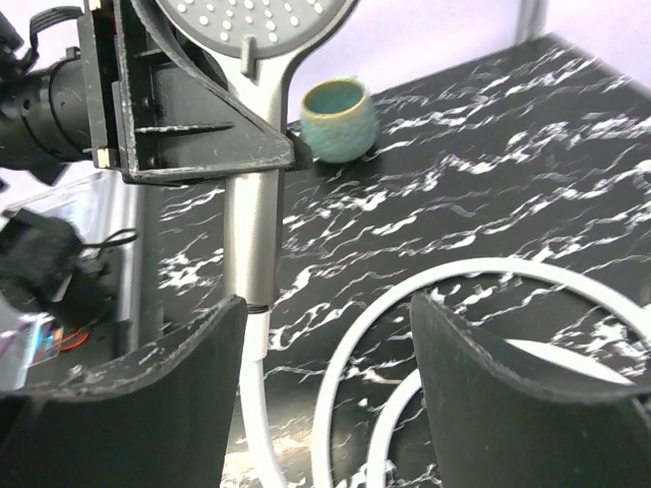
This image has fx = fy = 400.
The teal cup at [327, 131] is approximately 104 mm in width.
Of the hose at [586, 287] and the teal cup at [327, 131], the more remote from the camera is the teal cup.
